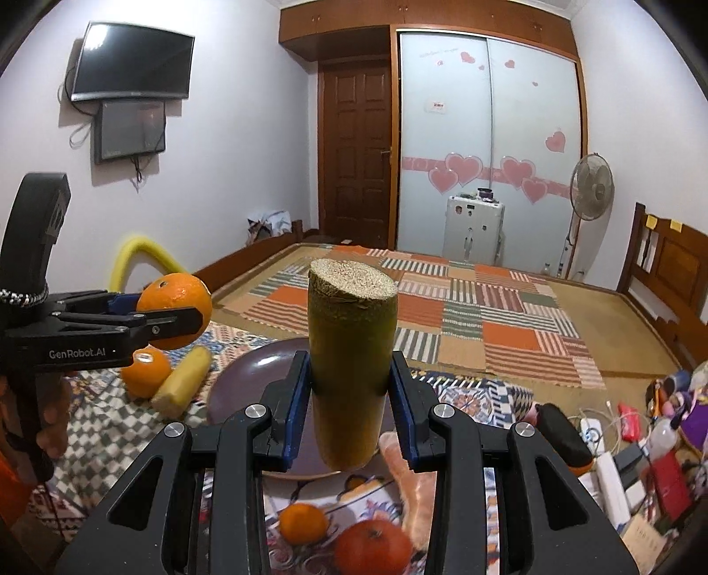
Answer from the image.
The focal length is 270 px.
> I'd like the distance from the camera to the spot at (206, 447). Answer in centimetres. Return JSON.
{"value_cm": 6}
> how far apart the spot at (206, 447) and the spot at (366, 232)
Answer in centimetres. Return JSON.
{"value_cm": 286}
> checking depth order, the spot at (366, 232) or the spot at (366, 418) nearer the camera? Return JSON.
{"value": "spot at (366, 418)"}
> Tell me how far it is between the spot at (366, 418) and the spot at (398, 199). Answer in centimetres. Return JSON.
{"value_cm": 210}
> From where the camera stands, is the spot at (425, 365) or the spot at (285, 184) closer? Return JSON.
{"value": "spot at (425, 365)"}
> Estimate how far from the lens the spot at (532, 215) is. Answer in centimetres. Return JSON.
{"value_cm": 166}
> Let me know the depth of the spot at (398, 199). Answer in centimetres. Return JSON.
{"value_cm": 202}
